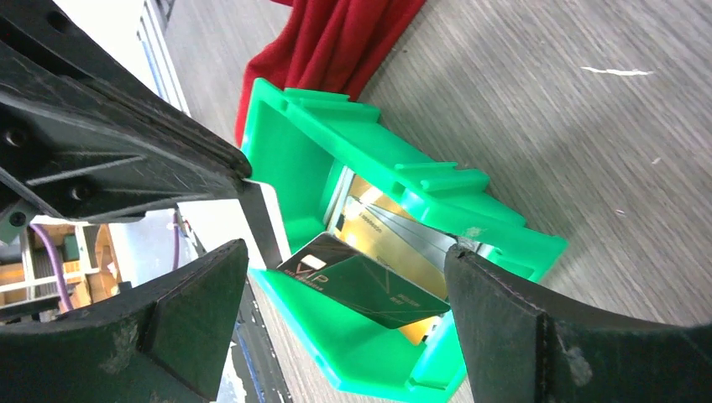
Depth reading at the point at x=357, y=252?

About 186 millimeters.

What distance separates the point at x=459, y=35 from the point at x=479, y=176?

About 83 millimeters.

Depth to the point at x=578, y=167, please.

About 169 millimeters.

I want to know how far the point at x=583, y=316 is from the camera.

About 73 millimeters.

Find the real distance, not the image one, between the point at x=583, y=316 and the point at x=357, y=252.

About 121 millimeters.

Estimate the real-world distance between the point at x=578, y=167 and the point at x=436, y=21.

About 116 millimeters.

